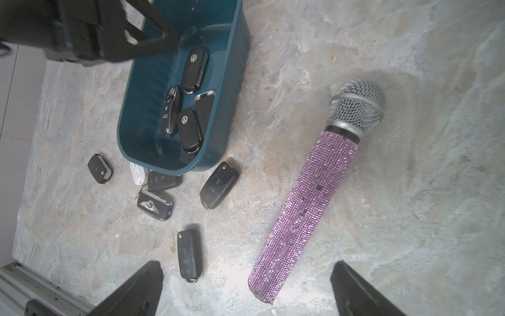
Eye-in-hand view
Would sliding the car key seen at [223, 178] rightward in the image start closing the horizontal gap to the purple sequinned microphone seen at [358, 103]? yes
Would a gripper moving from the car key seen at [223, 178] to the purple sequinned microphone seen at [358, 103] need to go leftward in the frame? no
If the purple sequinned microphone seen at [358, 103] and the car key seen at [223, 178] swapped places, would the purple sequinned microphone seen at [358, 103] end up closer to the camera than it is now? no
